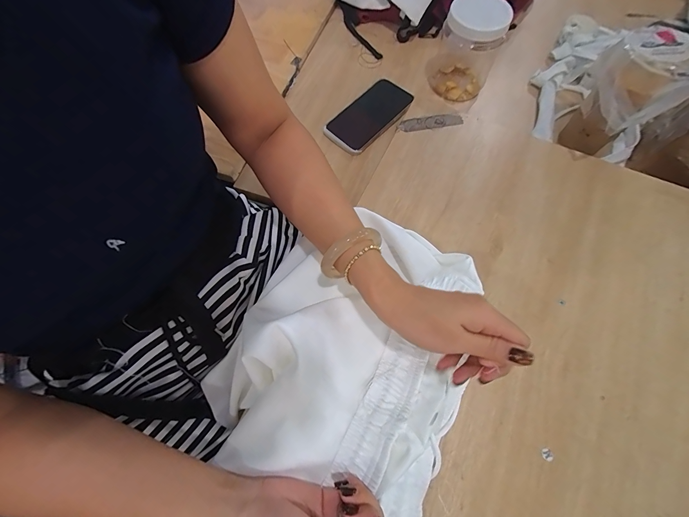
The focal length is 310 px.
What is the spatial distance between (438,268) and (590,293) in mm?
200

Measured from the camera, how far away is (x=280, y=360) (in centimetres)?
29.9

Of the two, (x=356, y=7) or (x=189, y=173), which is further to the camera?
(x=356, y=7)

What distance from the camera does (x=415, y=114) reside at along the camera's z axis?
0.484 meters

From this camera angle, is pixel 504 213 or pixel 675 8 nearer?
pixel 504 213

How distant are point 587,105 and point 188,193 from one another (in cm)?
56.3

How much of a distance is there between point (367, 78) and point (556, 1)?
49.0cm

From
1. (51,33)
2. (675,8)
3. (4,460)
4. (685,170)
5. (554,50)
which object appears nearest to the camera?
(4,460)

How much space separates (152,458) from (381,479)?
0.670 ft

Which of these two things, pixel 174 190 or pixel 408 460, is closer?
pixel 408 460

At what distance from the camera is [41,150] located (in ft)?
0.925

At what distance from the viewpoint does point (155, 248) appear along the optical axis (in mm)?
331

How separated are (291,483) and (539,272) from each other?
0.365 metres

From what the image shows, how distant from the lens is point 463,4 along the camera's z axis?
0.457 m

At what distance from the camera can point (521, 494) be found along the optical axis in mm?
300

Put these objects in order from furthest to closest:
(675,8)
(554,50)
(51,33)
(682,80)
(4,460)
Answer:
(675,8) → (554,50) → (682,80) → (51,33) → (4,460)

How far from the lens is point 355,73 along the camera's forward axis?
1.914 ft

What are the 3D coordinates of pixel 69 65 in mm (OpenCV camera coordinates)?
(-245, -172, 274)

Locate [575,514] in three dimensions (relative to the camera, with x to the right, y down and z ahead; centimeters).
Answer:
(22.1, 24.4, 29.4)

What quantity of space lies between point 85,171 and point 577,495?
57.6 centimetres

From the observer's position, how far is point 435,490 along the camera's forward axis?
30.2 centimetres

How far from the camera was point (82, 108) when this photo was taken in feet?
0.951

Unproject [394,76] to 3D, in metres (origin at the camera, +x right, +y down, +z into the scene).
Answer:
(0.094, -0.339, 0.574)
